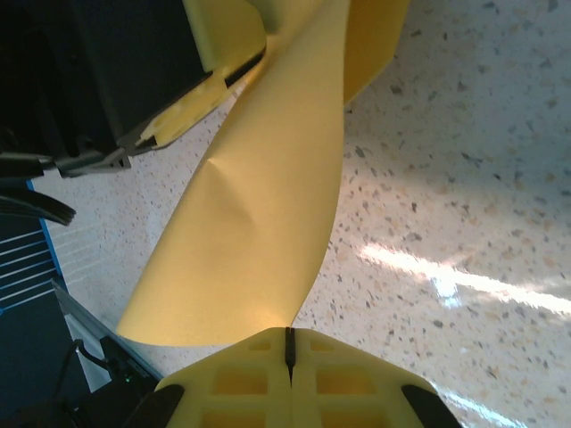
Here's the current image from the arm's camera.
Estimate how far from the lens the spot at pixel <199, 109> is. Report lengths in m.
Roughly 0.15 m

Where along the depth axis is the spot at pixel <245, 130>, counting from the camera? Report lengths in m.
Roughly 0.09 m

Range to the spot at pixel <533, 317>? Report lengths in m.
Roughly 0.11 m

